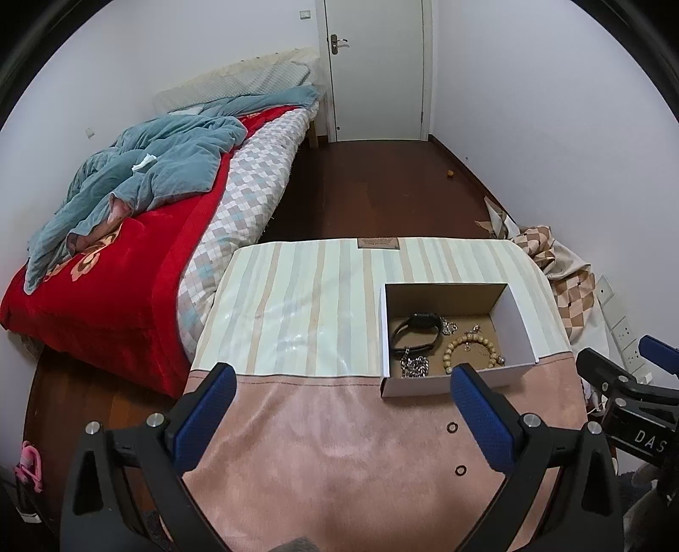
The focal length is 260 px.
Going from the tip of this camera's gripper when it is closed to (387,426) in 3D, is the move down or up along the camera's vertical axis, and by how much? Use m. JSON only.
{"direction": "down", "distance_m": 0.121}

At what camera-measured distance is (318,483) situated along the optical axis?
22.2 centimetres

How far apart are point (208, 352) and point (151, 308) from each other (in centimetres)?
14.2

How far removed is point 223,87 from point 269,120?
1055 mm

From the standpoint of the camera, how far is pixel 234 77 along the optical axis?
4.735 ft

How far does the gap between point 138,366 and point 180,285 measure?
0.861 ft

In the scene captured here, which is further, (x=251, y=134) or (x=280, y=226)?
(x=280, y=226)

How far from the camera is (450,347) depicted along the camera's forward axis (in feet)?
1.025

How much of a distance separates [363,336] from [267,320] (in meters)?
0.139

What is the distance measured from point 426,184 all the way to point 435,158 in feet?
1.714

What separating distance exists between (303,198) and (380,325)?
4.146 feet

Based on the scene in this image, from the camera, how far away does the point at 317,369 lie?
314 mm

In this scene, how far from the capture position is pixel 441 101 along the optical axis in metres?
1.599

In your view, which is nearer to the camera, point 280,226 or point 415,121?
point 280,226

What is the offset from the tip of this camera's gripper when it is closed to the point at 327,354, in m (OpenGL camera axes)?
(-0.018, -0.050, -0.196)

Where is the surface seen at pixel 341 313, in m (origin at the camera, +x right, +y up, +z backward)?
(-0.001, -0.035, -0.366)

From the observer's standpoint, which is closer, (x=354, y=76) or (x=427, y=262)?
(x=427, y=262)

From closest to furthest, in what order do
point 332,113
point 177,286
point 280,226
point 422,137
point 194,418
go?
1. point 194,418
2. point 177,286
3. point 280,226
4. point 332,113
5. point 422,137

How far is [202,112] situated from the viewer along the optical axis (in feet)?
4.880

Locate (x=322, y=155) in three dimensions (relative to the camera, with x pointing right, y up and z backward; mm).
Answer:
(-154, 1062, -1884)

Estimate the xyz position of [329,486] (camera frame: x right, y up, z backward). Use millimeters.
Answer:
(-13, -211, -219)

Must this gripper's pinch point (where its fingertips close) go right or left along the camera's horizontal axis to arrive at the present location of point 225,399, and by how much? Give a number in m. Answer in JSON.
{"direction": "left", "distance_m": 0.049}

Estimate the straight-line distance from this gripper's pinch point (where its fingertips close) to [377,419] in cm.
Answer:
18.3

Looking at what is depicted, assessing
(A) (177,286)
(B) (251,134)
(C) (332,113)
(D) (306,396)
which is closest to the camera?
(D) (306,396)

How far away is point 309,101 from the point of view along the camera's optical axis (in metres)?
1.395

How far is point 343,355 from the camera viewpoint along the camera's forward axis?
32.4 cm

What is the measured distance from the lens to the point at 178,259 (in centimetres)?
39.2
